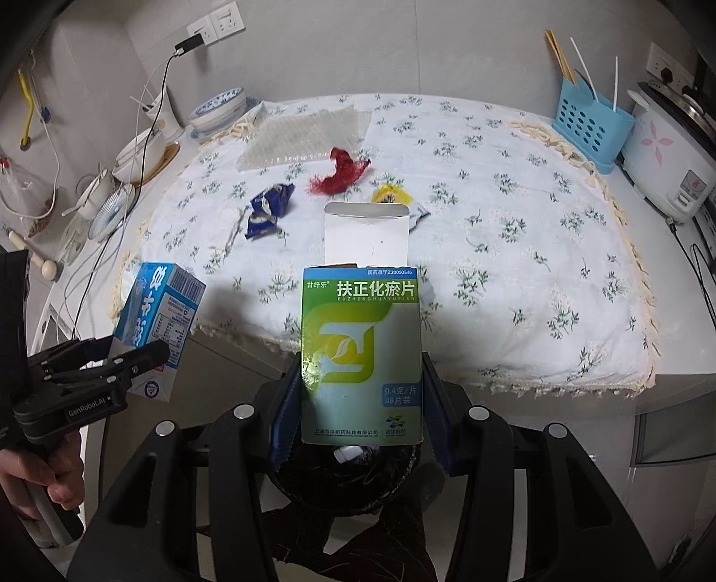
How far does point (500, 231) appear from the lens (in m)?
0.295

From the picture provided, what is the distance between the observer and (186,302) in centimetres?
19.2

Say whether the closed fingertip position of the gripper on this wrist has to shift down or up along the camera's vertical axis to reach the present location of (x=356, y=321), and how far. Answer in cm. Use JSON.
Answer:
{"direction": "up", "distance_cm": 2.5}

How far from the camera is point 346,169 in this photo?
34.9cm

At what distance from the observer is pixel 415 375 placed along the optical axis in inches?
3.99

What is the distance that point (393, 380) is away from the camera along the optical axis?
0.333 feet

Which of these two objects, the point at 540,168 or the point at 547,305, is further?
the point at 540,168

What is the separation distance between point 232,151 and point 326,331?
1.775ft

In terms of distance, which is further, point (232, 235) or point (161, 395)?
point (232, 235)

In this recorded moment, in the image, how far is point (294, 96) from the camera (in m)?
0.545

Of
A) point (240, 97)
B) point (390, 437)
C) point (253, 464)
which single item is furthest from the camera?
point (240, 97)

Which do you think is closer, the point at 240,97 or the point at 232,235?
the point at 232,235

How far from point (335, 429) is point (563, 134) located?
60.4 centimetres

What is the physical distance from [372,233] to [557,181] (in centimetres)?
37.5

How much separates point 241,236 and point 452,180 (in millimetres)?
298

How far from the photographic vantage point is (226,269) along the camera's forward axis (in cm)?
32.0

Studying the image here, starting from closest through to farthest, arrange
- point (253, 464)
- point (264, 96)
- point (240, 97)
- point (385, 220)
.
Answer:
point (253, 464) < point (385, 220) < point (240, 97) < point (264, 96)

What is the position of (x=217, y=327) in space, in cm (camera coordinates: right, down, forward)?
(-19.2, 4.6, 32.3)

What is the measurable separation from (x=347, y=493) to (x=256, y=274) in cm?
40.8

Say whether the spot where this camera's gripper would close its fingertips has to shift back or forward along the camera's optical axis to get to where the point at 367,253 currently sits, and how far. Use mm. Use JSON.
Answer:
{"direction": "forward", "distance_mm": 19}

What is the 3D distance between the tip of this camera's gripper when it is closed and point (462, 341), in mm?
143

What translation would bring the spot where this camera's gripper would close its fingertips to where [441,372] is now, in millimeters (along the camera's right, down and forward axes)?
(74, 42, 127)

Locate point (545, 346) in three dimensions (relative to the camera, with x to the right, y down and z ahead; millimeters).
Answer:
(177, 53, 226)

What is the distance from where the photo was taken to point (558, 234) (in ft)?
0.927

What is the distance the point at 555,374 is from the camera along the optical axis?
219 millimetres

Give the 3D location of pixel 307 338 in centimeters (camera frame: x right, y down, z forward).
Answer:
(-2.3, 1.8, 10.6)

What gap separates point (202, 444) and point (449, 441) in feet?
0.238
